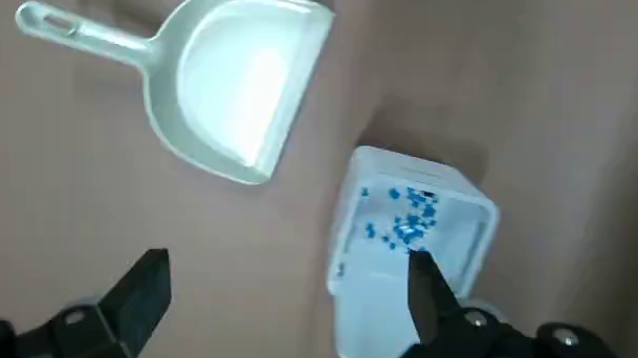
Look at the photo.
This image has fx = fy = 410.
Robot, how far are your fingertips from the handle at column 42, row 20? That's about 403 millimetres.
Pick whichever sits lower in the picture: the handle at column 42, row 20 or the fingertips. The fingertips are lower in the picture.
